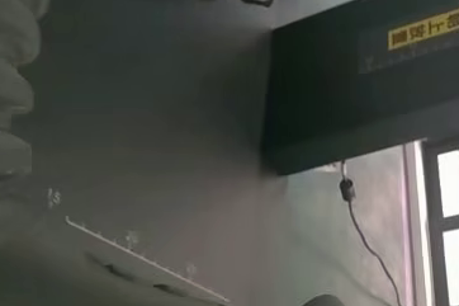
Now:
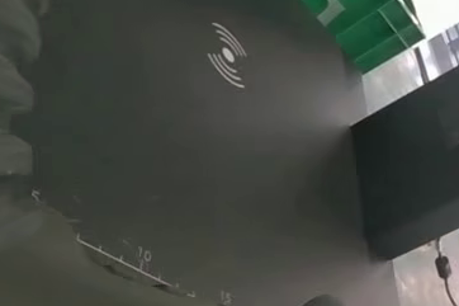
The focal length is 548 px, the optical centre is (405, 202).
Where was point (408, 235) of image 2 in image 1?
[304, 154]
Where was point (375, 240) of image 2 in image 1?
[269, 154]
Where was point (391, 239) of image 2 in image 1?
[283, 155]
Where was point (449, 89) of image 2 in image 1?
[376, 10]
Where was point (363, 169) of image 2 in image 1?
[275, 79]
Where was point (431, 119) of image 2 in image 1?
[351, 40]
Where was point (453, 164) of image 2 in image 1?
[360, 92]
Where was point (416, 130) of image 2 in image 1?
[335, 48]
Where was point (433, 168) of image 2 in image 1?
[340, 92]
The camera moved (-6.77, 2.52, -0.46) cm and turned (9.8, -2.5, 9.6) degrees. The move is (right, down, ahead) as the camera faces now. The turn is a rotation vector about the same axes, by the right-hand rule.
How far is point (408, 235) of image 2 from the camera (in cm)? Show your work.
Match in image 1: (304, 154)
Lens distortion: small
With the camera's turn undone = (304, 154) rotated by (-9.8, 2.5, -9.6) degrees = (330, 263)
Parallax in x = 330 - 408 = -78 px
Pixels from centre = 330 - 405 = -75 px
Depth = (focal length · move right - pixels from centre · move ahead) / parallax = (548 · (-6.77) - (-75) · (-0.46)) / (-78) = (-3709.96 - 34.5) / (-78) = -3744.46 / (-78) = 48.0 cm
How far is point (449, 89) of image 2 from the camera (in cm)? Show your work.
Match in image 1: (376, 10)
Lens distortion: small
With the camera's turn undone = (376, 10) rotated by (-9.8, 2.5, -9.6) degrees = (378, 115)
Parallax in x = 378 - 449 = -71 px
Pixels from centre = 378 - 405 = -27 px
Depth = (focal length · move right - pixels from centre · move ahead) / parallax = (548 · (-6.77) - (-27) · (-0.46)) / (-71) = (-3709.96 - 12.42) / (-71) = -3722.38 / (-71) = 52.4 cm
